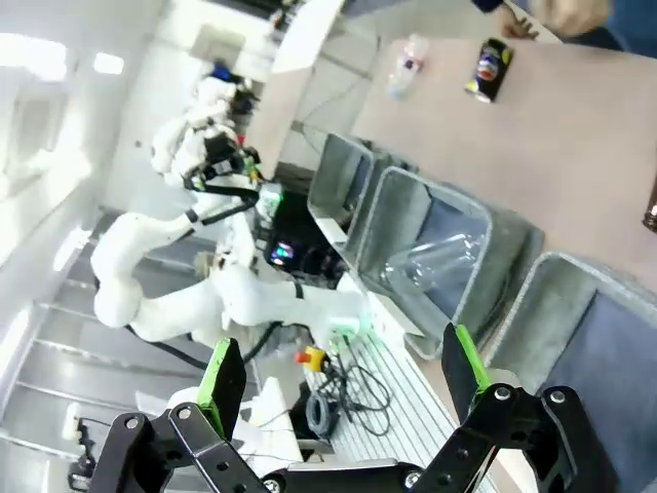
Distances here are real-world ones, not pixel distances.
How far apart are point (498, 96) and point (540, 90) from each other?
97 mm

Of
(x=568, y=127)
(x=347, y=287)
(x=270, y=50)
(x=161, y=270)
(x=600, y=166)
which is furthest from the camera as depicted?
(x=161, y=270)

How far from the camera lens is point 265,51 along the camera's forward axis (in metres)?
4.561

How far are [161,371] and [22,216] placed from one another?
225.3 centimetres

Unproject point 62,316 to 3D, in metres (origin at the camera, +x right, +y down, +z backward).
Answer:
(-2.963, 0.694, -3.286)

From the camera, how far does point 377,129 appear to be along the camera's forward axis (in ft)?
3.173

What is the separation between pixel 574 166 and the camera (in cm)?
42.5

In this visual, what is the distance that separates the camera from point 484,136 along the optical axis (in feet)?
1.967

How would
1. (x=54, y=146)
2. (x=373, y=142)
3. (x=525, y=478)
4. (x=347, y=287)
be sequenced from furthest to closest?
(x=54, y=146)
(x=347, y=287)
(x=373, y=142)
(x=525, y=478)

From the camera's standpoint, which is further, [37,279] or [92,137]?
[92,137]

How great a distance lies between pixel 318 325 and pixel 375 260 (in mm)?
395

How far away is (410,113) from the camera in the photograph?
84.1cm

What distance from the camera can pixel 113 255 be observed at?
77.6 centimetres

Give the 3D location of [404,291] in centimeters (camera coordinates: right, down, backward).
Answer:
(12.6, 6.6, -64.6)

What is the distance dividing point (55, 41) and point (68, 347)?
120.03 inches

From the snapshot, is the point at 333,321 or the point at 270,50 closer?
the point at 333,321

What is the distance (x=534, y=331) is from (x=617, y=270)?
0.413 feet

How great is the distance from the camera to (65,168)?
11.937 feet

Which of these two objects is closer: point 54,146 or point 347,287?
point 347,287

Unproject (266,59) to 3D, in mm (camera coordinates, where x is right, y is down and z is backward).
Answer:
(-919, -2676, -4616)

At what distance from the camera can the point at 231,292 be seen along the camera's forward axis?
2.976 ft

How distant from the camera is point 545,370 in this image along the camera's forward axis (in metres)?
0.394

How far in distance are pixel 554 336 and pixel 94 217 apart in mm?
6269
